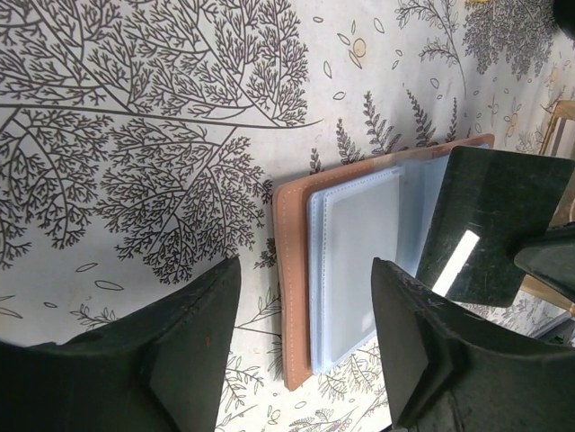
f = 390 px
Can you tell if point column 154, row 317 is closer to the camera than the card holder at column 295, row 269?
yes
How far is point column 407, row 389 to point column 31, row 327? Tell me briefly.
About 0.108 meters apart.
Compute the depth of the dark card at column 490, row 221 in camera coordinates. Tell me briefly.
0.175 meters, roughly.
